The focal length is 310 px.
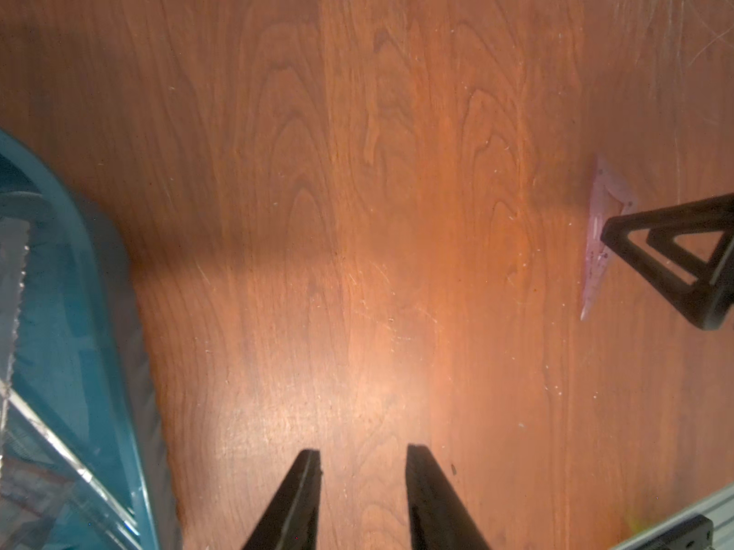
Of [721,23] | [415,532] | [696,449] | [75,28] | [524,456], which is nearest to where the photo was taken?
[415,532]

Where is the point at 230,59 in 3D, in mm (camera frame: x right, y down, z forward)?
(-77, -113, 174)

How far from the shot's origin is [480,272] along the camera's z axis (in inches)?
9.19

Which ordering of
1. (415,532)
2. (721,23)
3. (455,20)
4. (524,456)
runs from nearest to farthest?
1. (415,532)
2. (455,20)
3. (524,456)
4. (721,23)

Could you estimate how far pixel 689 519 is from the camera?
34.8 centimetres

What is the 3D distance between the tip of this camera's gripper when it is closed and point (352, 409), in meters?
0.122

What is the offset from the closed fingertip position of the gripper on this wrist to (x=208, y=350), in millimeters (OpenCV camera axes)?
(-93, -10, 85)

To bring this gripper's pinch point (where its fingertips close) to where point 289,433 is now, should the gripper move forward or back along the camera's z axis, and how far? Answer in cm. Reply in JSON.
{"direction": "forward", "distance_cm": 10.5}

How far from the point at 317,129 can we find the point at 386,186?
0.054 meters

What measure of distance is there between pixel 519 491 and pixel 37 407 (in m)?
0.339

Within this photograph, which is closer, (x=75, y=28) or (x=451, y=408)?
(x=75, y=28)

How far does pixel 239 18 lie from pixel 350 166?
0.096 metres

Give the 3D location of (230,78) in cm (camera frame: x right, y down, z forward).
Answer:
(-7.6, -10.3, 17.4)

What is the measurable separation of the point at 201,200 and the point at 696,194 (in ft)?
1.439

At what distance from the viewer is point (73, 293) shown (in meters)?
0.156

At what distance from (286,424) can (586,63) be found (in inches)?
13.41

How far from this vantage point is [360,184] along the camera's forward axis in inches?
7.92

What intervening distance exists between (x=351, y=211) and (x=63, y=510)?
22.0cm

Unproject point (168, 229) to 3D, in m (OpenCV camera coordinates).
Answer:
(-0.109, -0.023, 0.169)

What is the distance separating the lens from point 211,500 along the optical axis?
0.188 metres

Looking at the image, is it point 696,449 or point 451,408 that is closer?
point 451,408

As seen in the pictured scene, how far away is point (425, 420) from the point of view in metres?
0.230

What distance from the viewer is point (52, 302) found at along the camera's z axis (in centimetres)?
15.4

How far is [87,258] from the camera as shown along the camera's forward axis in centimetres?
10.3

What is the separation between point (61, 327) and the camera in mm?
156

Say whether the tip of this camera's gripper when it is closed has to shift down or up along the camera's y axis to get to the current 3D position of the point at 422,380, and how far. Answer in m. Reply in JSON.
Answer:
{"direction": "down", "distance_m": 0.022}
